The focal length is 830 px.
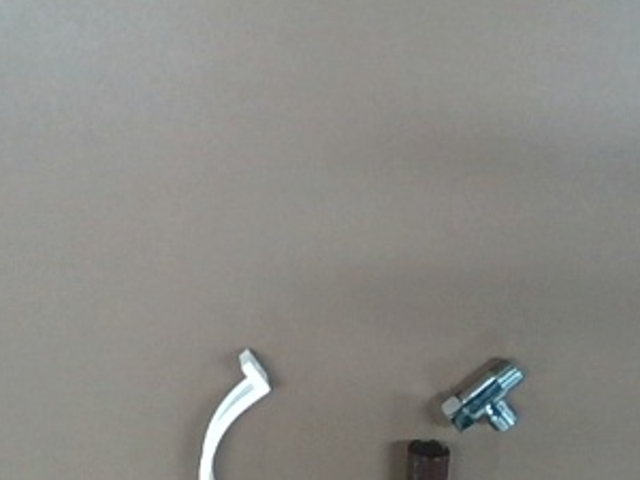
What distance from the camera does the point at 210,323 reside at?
56.6cm

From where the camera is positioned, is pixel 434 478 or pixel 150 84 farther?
pixel 434 478

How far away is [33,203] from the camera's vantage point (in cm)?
54.2

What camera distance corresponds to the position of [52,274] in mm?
552

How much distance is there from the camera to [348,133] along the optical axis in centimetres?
54.7

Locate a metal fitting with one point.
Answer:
(485, 397)

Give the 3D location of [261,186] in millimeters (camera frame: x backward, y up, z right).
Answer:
(-550, 36, -39)

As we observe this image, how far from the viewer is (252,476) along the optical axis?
1.935 ft

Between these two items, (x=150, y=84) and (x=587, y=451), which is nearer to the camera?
(x=150, y=84)

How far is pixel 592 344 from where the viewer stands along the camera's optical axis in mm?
588

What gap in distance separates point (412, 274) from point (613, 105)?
175 millimetres

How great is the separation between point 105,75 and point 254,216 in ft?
0.44

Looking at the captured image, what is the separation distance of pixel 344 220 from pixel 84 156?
17.7 centimetres

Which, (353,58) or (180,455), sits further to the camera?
(180,455)

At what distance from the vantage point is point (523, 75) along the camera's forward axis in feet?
1.80

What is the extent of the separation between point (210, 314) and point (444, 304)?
16.2 cm

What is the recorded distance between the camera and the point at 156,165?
54.2 cm

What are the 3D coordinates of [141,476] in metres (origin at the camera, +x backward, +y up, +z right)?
(-0.584, -0.168, -0.127)
